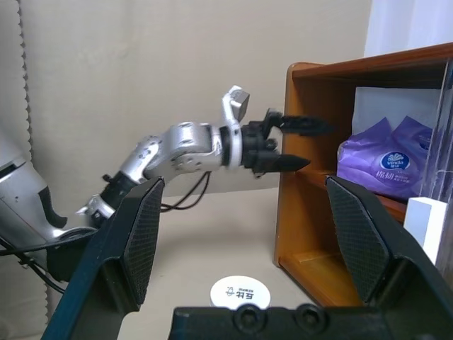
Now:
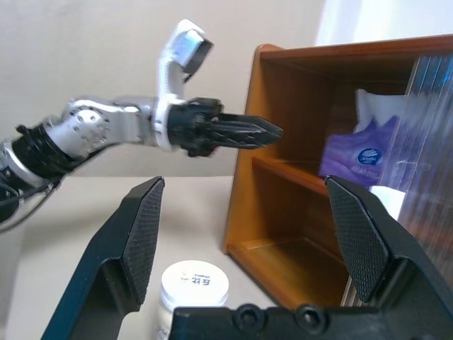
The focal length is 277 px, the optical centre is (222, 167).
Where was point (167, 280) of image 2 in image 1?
[214, 295]
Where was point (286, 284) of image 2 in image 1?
[337, 297]
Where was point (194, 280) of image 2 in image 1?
[238, 294]
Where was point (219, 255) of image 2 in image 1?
[270, 268]
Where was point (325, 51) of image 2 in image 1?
[352, 64]
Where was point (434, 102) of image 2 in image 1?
out of view
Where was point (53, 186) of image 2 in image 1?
hidden
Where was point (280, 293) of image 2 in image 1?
[331, 306]
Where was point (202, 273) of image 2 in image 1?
[246, 288]
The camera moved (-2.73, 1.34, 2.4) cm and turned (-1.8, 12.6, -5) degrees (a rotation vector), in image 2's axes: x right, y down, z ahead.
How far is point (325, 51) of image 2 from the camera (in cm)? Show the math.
In image 1: (352, 64)
Lens distortion: small
Without the rotation = (352, 64) rotated by (1.8, -12.6, 5) degrees = (293, 71)
Parallax in x = 293 - 325 = -32 px
Pixels from centre = 293 - 222 = 71 px
Depth = (focal length * move right - pixels from centre * move ahead) / parallax = (277 * (-2.73) - 71 * 2.4) / (-32) = (-756.21 - 170.4) / (-32) = -926.61 / (-32) = 29.0 cm
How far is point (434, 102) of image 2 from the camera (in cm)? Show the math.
In image 1: out of view, so can't triangulate
Depth: about 21.0 cm
